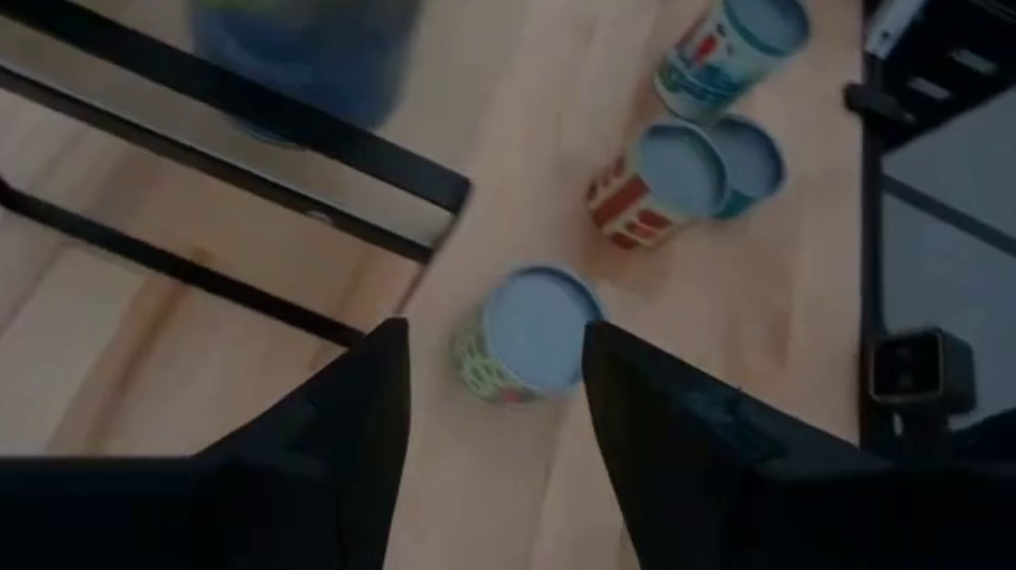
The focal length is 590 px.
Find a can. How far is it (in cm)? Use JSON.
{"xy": [751, 31], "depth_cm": 36.6}
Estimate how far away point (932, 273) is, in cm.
166.7
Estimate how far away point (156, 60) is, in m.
0.141
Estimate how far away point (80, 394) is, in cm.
26.6
